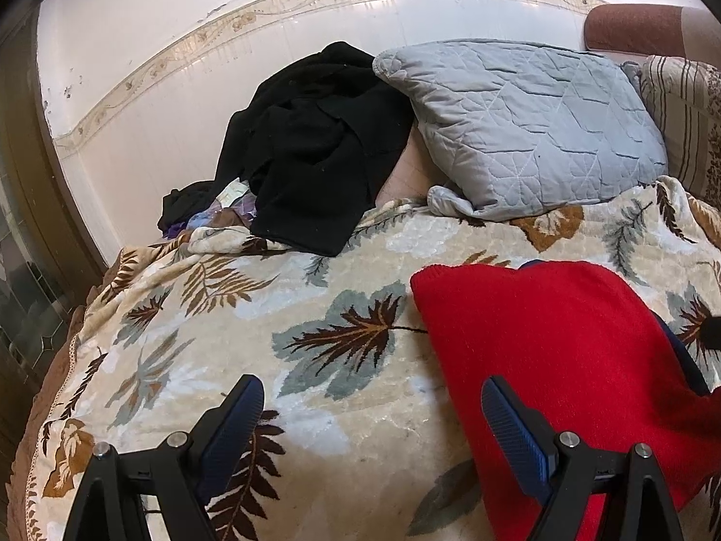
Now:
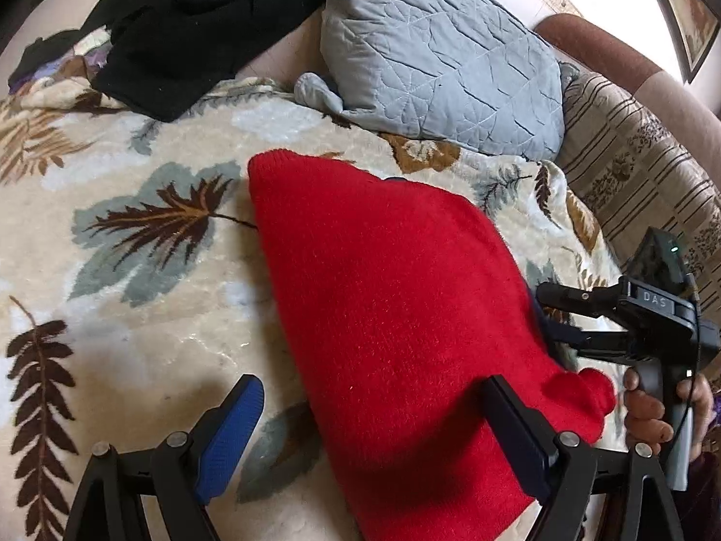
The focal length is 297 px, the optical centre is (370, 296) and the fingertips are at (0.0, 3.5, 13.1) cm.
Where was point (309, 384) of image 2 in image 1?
[471, 440]
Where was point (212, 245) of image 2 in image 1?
[395, 351]
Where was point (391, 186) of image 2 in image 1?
[521, 277]
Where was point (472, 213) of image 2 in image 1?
[594, 275]
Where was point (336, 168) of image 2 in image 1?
[478, 271]
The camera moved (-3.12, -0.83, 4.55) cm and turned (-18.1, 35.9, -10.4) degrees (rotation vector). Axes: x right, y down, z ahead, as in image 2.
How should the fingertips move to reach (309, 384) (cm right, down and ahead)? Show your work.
Same point in image 1: (471, 440)
Lens distortion: too large to triangulate
Depth by eye ~ 12.6 cm
Right of the camera ~ -2.7 cm
Down from the camera ~ 3.9 cm
From the fingertips = (right, down, depth) - fingertips = (-2.7, 3.9, 12.6) - (0.0, 3.5, 13.1) = (-2.7, 0.4, -0.5) cm
Between the fingers? maybe
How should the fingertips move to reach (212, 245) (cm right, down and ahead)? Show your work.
Same point in image 1: (395, 351)
Lens distortion: too large to triangulate
Depth by eye ~ 17.5 cm
Right of the camera ~ -10.5 cm
Down from the camera ~ -3.4 cm
From the fingertips = (right, down, depth) - fingertips = (-10.5, -3.4, 17.5) - (0.0, 3.5, 13.1) = (-10.5, -6.9, 4.4) cm
Between the fingers? no
